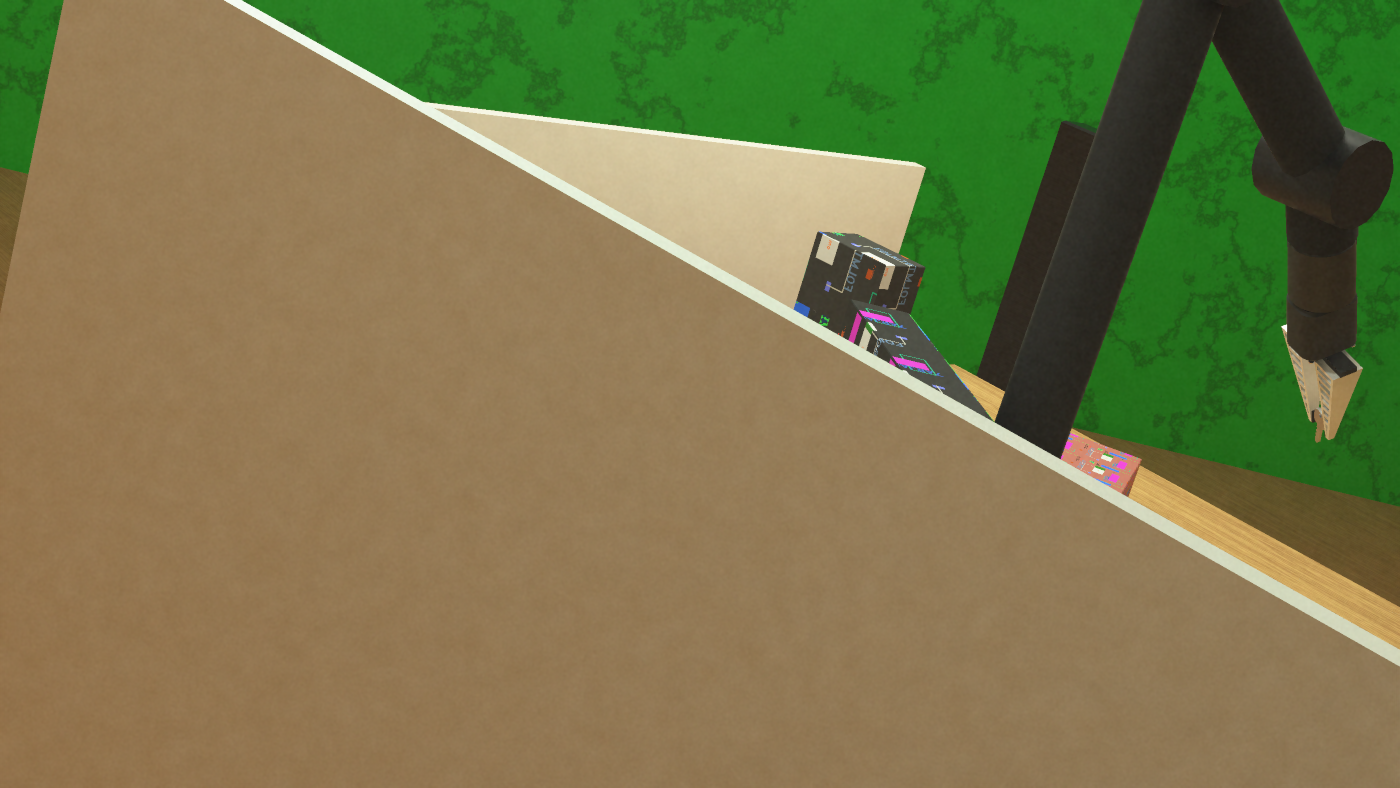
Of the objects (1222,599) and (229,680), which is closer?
(1222,599)

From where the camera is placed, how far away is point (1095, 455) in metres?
2.307

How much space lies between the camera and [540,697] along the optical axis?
137.5cm

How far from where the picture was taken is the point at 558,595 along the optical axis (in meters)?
1.364

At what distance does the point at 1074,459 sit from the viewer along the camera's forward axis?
2.270 m

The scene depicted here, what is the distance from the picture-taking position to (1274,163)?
1905mm

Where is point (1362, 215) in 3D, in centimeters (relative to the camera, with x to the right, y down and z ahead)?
(55.6, -15.0, 190.1)

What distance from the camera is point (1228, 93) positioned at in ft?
17.049

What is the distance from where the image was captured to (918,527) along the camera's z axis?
1.154 m

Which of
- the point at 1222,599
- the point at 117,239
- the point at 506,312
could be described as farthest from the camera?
the point at 117,239

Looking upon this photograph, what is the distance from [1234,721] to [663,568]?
0.385 metres

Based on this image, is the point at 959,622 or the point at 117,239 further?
the point at 117,239

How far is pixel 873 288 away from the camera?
2324 millimetres

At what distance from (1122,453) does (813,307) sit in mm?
354

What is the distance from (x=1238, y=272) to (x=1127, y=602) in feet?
14.532

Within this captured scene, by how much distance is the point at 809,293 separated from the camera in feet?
7.819

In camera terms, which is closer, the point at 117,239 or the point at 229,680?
the point at 229,680

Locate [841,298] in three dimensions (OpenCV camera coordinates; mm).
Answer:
(147, -99, 2353)

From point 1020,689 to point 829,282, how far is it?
50.64 inches

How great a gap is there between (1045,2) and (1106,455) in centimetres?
293.8

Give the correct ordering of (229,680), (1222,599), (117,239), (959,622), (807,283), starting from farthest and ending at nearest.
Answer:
(807,283) > (117,239) > (229,680) > (959,622) > (1222,599)

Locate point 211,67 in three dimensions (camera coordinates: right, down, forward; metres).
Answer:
(-0.359, -0.240, 1.664)

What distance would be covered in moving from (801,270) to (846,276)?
0.377 m
